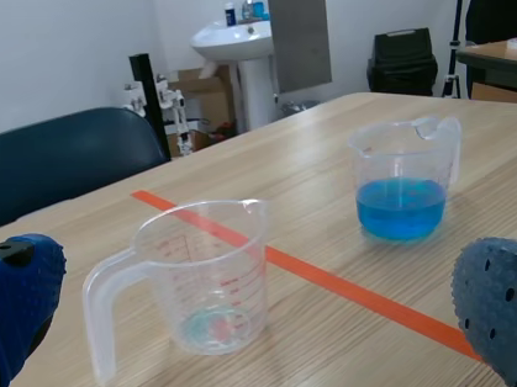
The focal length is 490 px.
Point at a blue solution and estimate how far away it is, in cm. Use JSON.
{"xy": [399, 207], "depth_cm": 41.8}
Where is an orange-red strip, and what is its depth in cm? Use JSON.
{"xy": [428, 327], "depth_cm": 33.6}
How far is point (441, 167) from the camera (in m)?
0.404
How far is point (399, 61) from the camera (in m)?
2.316
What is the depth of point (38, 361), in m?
0.372
